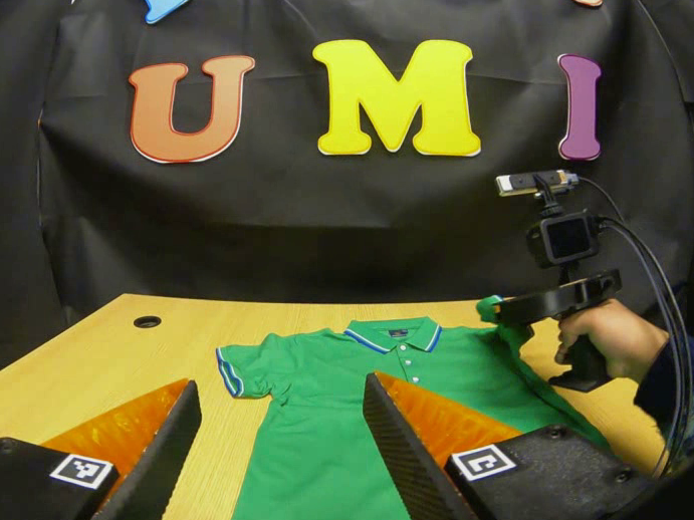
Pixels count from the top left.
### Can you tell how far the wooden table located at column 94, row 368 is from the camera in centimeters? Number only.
31.2

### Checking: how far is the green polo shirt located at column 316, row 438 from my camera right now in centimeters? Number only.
26.7

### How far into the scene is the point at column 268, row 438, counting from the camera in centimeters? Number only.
26.1

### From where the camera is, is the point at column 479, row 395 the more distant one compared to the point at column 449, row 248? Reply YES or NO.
NO.

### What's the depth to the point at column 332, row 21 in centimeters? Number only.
50.4

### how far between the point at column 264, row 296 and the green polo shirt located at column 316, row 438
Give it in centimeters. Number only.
41.5

